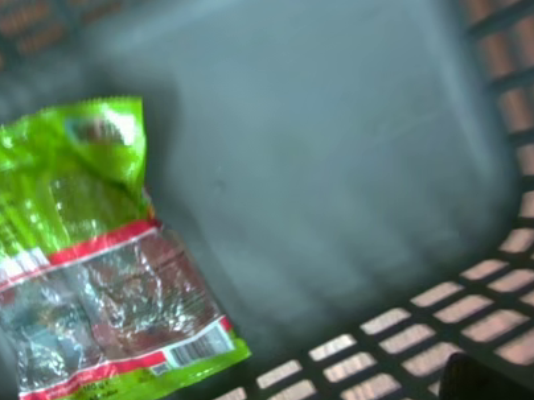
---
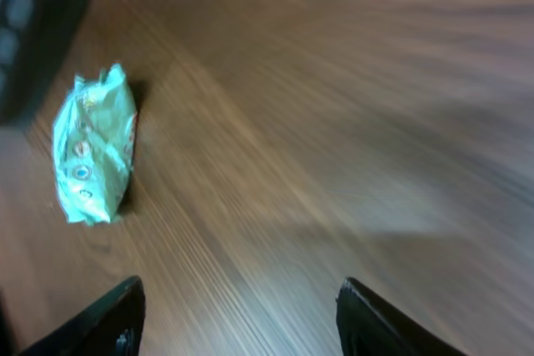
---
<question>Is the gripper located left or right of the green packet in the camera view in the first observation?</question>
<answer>right</answer>
